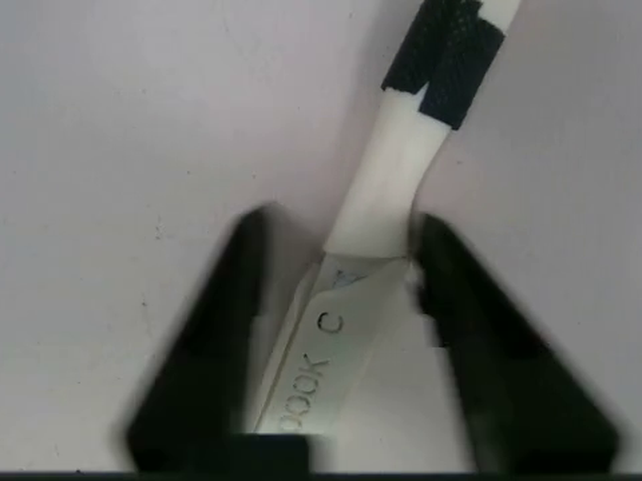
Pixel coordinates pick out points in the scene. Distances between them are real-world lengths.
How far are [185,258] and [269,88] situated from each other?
45 millimetres

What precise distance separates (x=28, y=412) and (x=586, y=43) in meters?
0.166

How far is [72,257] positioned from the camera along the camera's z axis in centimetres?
10.5

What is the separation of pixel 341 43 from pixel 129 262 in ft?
0.237

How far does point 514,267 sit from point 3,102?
5.03 inches

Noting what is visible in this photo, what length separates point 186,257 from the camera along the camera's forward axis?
0.106 meters

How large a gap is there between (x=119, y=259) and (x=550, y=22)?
0.115 metres

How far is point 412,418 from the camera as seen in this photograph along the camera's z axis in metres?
0.119

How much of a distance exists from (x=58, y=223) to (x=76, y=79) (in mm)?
34

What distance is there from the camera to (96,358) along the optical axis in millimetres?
111

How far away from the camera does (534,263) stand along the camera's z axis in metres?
0.110

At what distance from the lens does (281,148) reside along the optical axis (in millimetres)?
102

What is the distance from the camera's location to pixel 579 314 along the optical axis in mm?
114

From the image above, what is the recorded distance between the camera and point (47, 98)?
0.320ft

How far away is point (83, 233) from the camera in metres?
0.104

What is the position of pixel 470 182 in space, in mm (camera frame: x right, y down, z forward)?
(36, -14, 106)

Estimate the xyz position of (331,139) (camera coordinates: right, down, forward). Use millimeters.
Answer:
(2, -24, 102)

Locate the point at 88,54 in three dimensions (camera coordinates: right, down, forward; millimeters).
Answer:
(-52, -42, 96)
